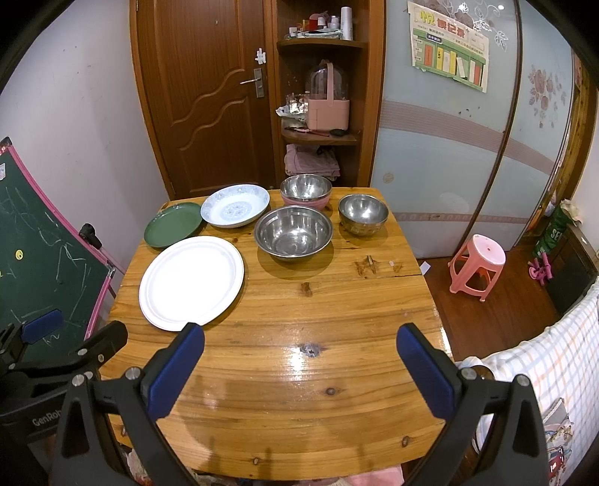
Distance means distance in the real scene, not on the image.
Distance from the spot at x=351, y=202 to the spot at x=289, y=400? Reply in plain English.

Somewhere around 0.411 m.

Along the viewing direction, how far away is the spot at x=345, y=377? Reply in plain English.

Maybe 0.292 m.

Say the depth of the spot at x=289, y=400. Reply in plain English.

It's roughly 0.271 m from the lens.

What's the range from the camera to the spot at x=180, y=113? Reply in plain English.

Its depth is about 1.099 m.

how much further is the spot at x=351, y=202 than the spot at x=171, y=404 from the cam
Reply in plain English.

by 0.423 m

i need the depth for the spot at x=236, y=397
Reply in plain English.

Around 0.272 m.

